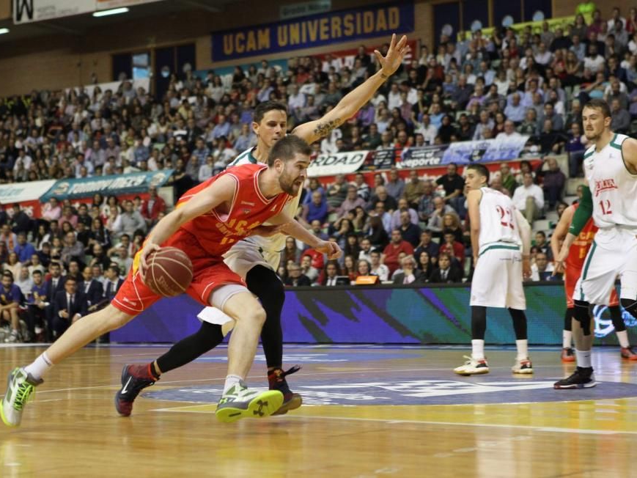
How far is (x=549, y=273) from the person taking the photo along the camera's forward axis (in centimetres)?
1557

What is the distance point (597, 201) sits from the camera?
297 inches

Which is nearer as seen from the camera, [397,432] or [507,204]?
[397,432]

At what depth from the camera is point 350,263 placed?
56.8ft

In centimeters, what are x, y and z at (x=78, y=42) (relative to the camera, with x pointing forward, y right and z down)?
(3757, -909, -741)

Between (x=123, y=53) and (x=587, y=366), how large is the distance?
103 ft

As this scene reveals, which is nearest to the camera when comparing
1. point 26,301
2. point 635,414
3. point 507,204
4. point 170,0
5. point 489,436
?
point 489,436

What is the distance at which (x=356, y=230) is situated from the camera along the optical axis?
61.8ft

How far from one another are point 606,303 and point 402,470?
13.6 feet

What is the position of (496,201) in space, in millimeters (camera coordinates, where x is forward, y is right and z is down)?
(9846, 1778, -377)

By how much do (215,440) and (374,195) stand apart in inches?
577

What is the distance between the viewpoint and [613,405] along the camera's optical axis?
248 inches

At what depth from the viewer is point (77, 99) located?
108ft

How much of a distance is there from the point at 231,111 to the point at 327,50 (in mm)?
5294

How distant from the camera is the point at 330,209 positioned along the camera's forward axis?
20.2 metres

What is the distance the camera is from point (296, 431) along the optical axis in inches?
210

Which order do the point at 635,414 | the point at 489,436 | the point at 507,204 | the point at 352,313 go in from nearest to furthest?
1. the point at 489,436
2. the point at 635,414
3. the point at 507,204
4. the point at 352,313

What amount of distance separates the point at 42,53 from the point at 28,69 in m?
0.84

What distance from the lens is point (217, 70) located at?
3319 centimetres

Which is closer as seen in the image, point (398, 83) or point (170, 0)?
point (398, 83)

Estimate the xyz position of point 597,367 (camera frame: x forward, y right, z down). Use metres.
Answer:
(9.97, 2.83, 1.30)

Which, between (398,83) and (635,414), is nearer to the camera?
(635,414)

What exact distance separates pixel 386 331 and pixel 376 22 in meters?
16.1
